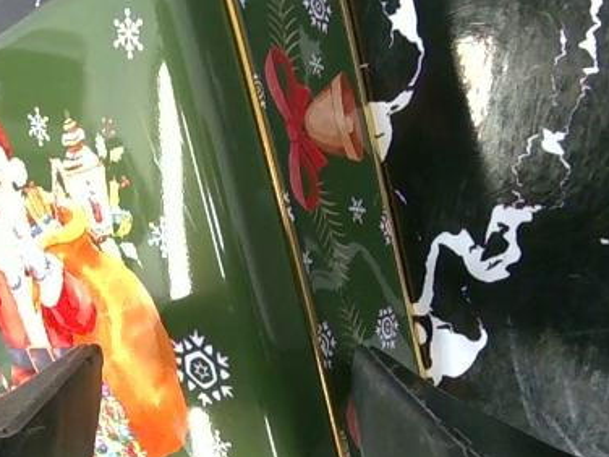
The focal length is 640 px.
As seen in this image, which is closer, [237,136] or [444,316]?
[237,136]

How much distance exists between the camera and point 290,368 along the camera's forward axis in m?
0.134

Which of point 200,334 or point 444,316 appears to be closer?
point 200,334

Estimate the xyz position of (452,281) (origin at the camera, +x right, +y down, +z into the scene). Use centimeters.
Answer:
(3.8, 1.4, 16.8)

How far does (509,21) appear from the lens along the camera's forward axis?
0.146 meters

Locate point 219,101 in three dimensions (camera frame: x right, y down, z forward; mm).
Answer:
(-17, -25, 126)

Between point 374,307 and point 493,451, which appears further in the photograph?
point 374,307

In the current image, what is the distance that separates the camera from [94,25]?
134mm

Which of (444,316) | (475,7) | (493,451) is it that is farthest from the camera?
(444,316)

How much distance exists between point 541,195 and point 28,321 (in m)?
0.144

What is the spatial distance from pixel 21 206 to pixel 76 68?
1.89 inches

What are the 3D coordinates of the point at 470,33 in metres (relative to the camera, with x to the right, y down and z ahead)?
(0.037, -0.044, 0.151)

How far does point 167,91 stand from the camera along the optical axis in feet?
0.413

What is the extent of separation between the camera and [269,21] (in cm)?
14.0

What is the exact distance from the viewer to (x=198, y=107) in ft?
0.408

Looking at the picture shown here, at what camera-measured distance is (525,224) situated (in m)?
0.154

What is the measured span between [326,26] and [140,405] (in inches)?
4.12

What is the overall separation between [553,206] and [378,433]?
2.62 inches

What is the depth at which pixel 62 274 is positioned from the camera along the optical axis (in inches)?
6.46

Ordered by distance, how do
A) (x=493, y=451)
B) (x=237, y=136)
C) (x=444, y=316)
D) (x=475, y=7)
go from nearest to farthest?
(x=493, y=451) < (x=237, y=136) < (x=475, y=7) < (x=444, y=316)

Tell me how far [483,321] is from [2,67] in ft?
0.453

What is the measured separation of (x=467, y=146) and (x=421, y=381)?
0.066 meters

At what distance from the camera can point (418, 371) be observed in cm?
17.3
